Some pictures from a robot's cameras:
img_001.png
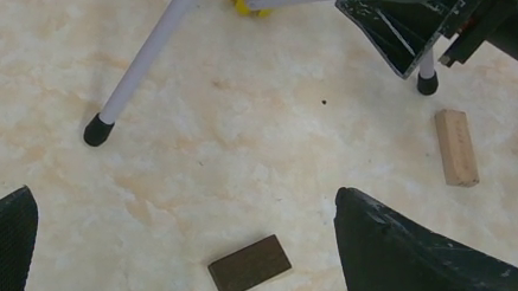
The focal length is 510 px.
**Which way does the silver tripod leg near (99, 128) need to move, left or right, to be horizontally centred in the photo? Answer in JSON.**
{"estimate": "right"}

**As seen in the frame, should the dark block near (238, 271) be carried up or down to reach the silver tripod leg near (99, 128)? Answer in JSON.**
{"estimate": "up"}

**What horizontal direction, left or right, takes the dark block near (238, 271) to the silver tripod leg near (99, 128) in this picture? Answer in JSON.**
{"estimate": "left"}

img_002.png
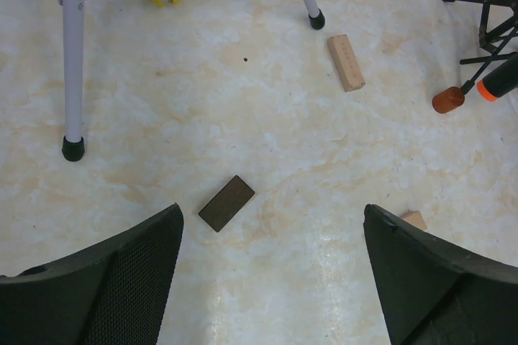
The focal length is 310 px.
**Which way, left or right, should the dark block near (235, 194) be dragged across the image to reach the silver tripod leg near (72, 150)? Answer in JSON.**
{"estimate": "left"}

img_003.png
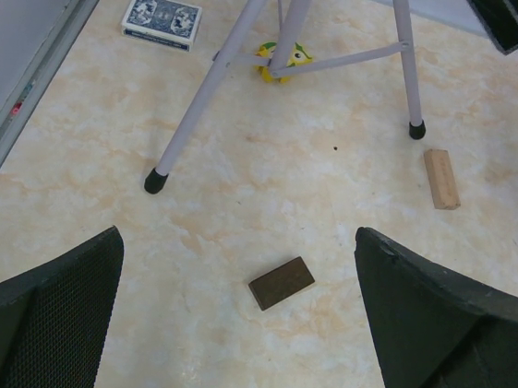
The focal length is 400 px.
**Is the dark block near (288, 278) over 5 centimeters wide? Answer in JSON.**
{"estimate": false}

